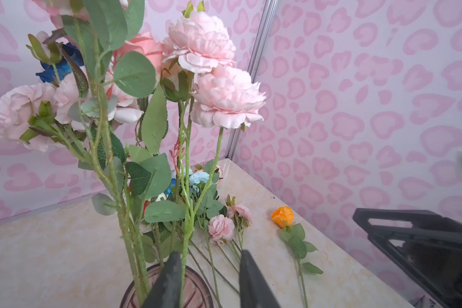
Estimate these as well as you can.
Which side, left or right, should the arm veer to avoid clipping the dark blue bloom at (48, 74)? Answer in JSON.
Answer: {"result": "right"}
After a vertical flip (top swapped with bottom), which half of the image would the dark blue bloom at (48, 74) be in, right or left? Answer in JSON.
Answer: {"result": "left"}
